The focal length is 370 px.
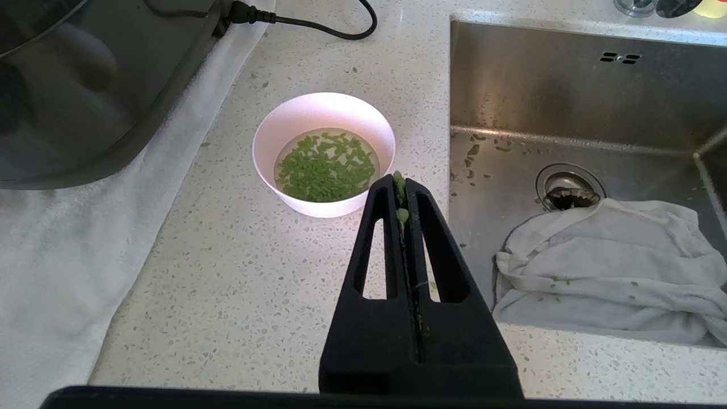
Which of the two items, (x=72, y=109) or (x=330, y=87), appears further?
(x=330, y=87)

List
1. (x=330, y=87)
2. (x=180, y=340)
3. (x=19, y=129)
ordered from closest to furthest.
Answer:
(x=19, y=129), (x=180, y=340), (x=330, y=87)

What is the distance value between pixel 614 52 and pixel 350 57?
0.32 m

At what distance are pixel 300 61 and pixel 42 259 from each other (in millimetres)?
313

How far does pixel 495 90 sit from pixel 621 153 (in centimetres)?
21.7

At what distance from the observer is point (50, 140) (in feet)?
0.71

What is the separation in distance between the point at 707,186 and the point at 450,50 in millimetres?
409

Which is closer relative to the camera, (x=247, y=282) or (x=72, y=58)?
(x=72, y=58)

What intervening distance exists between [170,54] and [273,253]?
18.1 cm

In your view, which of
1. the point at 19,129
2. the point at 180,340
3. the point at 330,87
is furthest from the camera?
the point at 330,87

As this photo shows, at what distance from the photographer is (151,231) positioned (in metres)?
0.32

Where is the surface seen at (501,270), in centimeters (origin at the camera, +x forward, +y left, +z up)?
(41.8, -15.6, -7.4)

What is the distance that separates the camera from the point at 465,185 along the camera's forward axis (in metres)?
0.50

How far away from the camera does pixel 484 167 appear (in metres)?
0.52

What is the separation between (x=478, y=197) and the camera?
1.599ft

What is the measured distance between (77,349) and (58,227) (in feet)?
0.35

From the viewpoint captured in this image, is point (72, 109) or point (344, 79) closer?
point (72, 109)

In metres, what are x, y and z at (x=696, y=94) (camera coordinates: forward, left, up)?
(0.463, -0.423, 0.143)

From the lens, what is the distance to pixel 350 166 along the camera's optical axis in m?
0.33

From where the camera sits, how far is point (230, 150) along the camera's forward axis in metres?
0.36

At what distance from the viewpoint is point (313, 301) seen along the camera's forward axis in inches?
11.45

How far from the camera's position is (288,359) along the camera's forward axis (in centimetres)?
26.9

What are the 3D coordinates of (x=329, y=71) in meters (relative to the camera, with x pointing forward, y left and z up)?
(0.417, 0.042, 0.153)
